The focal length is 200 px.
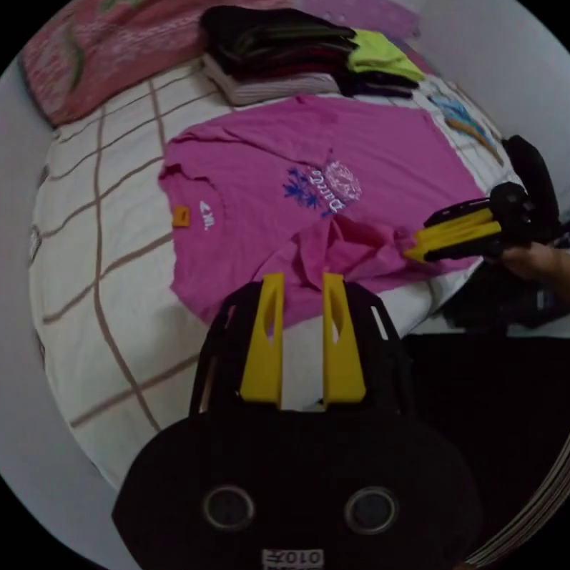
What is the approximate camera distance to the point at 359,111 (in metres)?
0.394

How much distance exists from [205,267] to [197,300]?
0.052 m

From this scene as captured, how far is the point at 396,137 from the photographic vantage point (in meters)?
0.397

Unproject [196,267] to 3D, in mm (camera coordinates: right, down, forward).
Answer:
(-136, -26, 290)

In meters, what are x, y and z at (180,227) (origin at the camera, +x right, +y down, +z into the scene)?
(-0.169, -0.091, 0.291)

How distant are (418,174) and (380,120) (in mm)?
197

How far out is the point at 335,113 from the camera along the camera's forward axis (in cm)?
37.2

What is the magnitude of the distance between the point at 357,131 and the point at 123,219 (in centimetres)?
54.9

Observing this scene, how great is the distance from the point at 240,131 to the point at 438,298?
54.3 cm

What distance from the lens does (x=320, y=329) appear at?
0.981ft

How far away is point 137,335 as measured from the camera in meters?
0.266

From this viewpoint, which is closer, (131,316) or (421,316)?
(131,316)

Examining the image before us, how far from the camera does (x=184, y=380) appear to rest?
0.271 m

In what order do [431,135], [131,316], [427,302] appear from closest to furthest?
[131,316], [427,302], [431,135]

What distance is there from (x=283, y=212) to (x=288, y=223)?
2.2 cm

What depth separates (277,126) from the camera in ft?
1.149

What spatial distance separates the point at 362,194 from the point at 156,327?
0.431m

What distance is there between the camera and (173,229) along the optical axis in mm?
291

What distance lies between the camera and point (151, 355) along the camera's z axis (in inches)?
10.54

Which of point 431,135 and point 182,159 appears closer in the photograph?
point 182,159

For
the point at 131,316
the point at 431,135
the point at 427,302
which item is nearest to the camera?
the point at 131,316

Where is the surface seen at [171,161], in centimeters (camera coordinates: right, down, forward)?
(-20.9, -21.9, 28.8)
